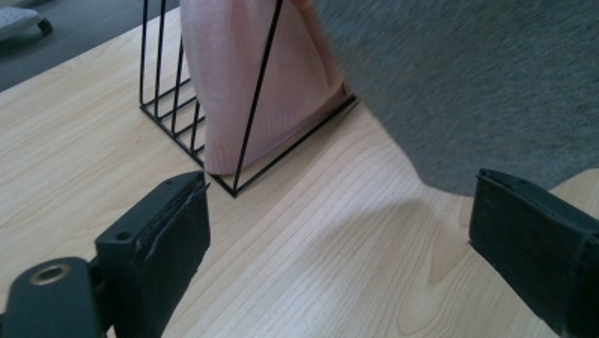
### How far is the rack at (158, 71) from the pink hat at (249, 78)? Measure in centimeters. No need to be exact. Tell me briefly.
The distance separating the rack at (158, 71) and the pink hat at (249, 78) is roughly 14 cm.

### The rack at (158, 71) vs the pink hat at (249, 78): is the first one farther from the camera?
yes

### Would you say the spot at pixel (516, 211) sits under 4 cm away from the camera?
no

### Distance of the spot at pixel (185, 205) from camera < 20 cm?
yes

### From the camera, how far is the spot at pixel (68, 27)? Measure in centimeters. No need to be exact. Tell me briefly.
The camera sees the spot at pixel (68, 27) at a depth of 152 cm.

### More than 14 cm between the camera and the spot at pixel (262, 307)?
yes

